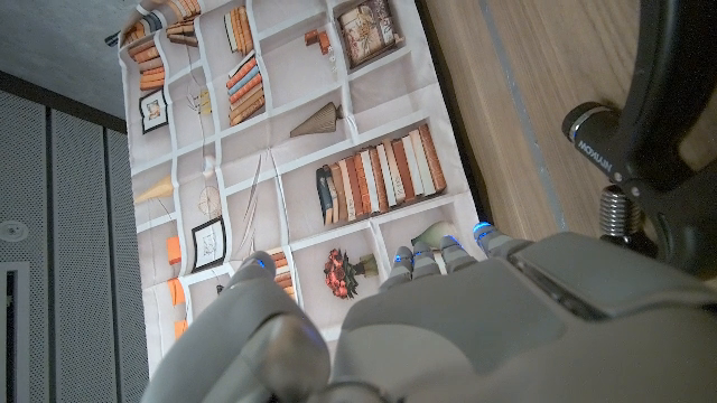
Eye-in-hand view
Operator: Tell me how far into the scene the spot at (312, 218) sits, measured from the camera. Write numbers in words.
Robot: Fifty-four centimetres
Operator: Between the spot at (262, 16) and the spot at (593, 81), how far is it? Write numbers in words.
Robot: Seventy-four centimetres
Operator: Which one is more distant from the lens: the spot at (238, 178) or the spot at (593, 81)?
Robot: The spot at (238, 178)
